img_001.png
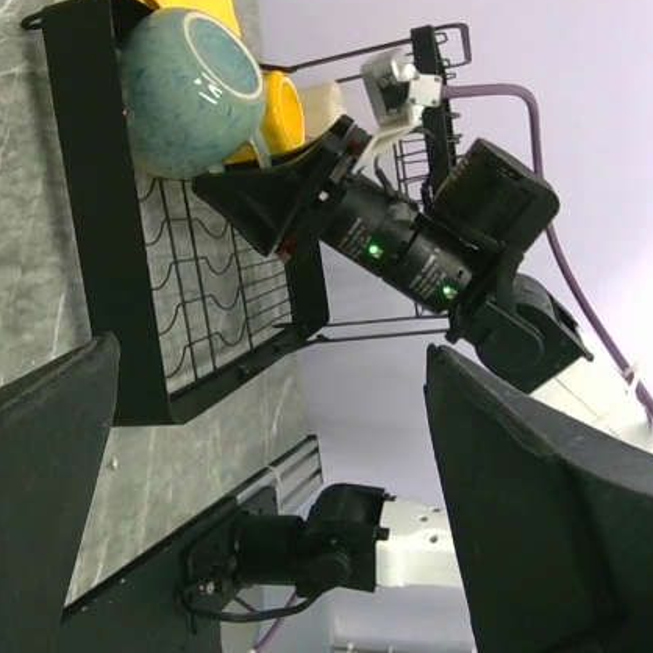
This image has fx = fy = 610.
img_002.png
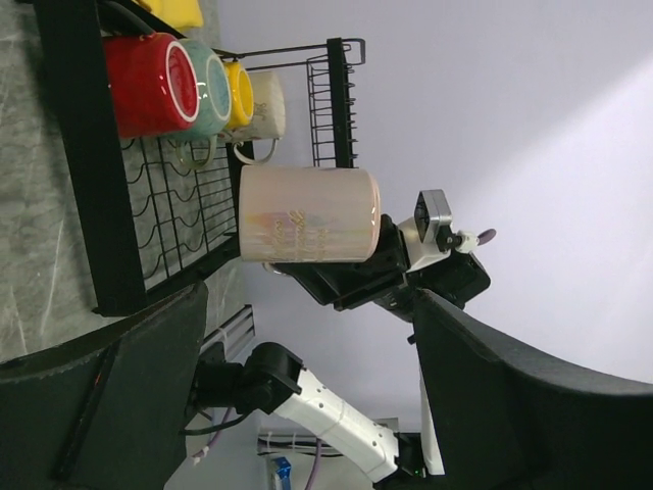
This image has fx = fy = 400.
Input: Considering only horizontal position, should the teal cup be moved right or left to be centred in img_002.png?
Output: right
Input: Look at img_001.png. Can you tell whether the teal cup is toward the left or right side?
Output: left
